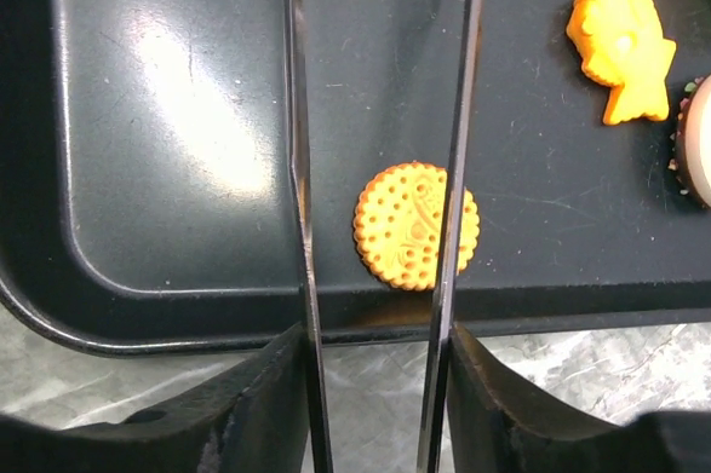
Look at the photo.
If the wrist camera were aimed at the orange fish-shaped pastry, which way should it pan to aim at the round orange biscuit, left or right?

Left.

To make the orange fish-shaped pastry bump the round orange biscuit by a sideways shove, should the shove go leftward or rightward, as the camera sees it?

Leftward.

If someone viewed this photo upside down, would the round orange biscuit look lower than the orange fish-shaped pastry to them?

No.

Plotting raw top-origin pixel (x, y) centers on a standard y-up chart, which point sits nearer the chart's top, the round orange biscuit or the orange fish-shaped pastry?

The round orange biscuit.

